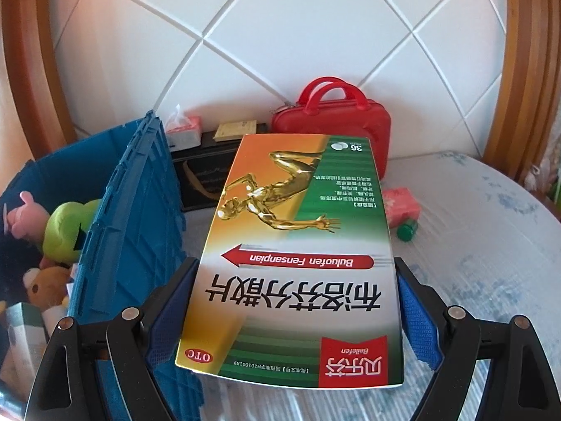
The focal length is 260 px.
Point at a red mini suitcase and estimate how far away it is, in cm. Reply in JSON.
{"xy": [355, 115], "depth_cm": 57.3}
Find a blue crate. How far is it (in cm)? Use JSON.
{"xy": [132, 249], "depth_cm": 21.9}
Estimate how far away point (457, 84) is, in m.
0.728
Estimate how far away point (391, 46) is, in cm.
62.3
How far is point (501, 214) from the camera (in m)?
0.571
